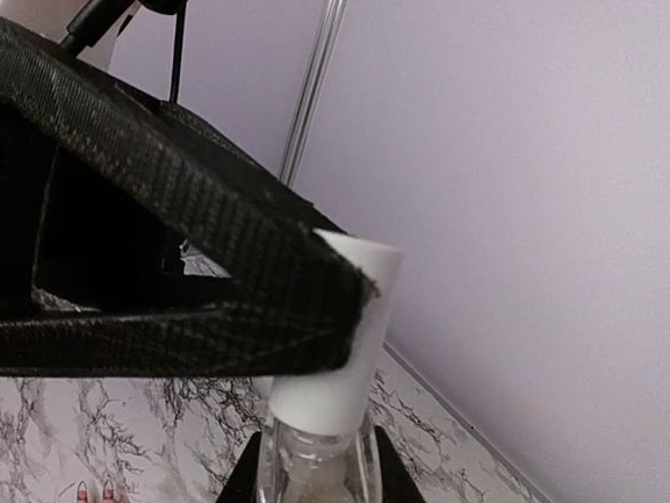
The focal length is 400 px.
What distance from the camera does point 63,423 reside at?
1.320 ft

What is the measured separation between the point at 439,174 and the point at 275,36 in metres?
0.432

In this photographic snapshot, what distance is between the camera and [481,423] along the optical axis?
634mm

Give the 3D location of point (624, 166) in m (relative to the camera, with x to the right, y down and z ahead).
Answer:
(0.391, -0.111, 0.436)

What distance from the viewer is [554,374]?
21.15 inches

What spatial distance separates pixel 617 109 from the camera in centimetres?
42.9

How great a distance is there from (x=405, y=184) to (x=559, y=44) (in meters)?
0.362

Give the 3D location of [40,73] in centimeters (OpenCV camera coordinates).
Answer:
(-4.5, -2.7, 4.5)

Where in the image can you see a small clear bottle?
(308, 481)

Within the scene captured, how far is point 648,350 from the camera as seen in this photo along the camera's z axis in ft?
1.396

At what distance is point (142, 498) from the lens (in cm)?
36.7

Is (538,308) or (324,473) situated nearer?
(324,473)

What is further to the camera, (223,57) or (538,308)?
(223,57)

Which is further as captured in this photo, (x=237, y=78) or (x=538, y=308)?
(x=237, y=78)

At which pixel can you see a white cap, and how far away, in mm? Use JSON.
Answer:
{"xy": [328, 401], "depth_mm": 59}

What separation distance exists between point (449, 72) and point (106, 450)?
760 mm

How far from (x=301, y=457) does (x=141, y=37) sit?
70.6 cm

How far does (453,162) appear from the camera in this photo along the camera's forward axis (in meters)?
0.636

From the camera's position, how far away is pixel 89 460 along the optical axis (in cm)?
37.8
